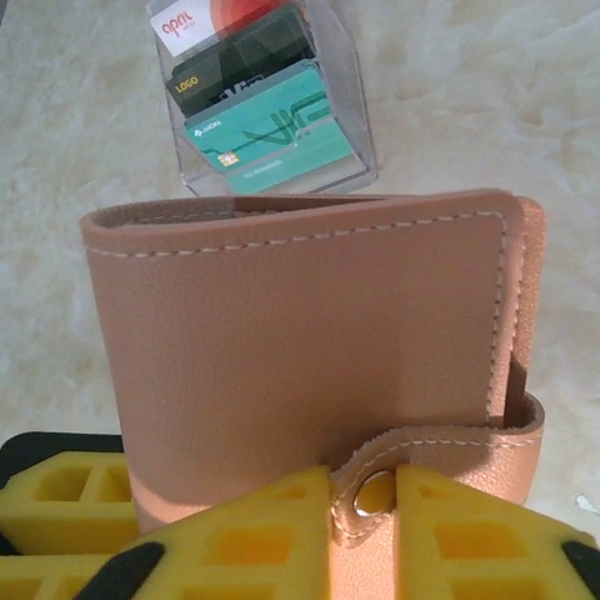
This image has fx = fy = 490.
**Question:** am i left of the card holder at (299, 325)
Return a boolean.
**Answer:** False

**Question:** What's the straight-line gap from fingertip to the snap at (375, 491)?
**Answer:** Approximately 0.7 centimetres

